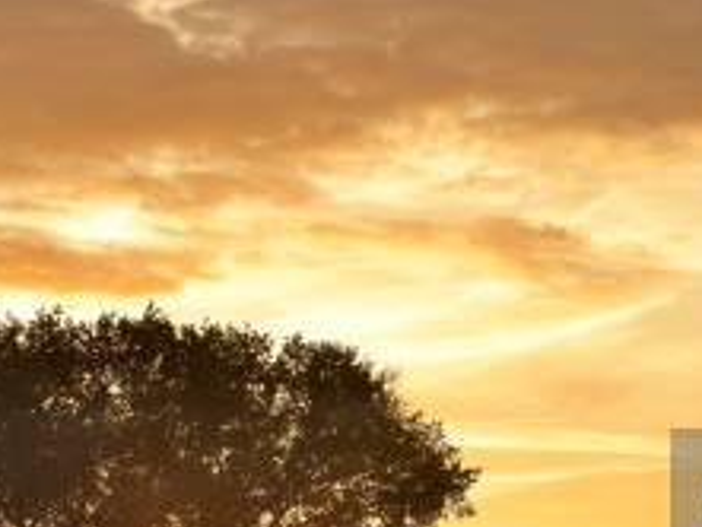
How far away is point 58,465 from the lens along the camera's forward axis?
256ft

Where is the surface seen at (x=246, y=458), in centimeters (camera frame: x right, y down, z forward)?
(-359, 672, 7995)

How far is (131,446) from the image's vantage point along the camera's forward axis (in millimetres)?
79261

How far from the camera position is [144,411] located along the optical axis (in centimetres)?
8033

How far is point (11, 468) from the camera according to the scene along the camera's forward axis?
77.9 meters

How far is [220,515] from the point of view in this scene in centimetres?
7903

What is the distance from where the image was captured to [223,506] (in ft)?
260

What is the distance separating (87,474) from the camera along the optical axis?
7858 centimetres

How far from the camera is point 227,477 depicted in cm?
7960

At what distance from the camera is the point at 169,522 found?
7882 centimetres
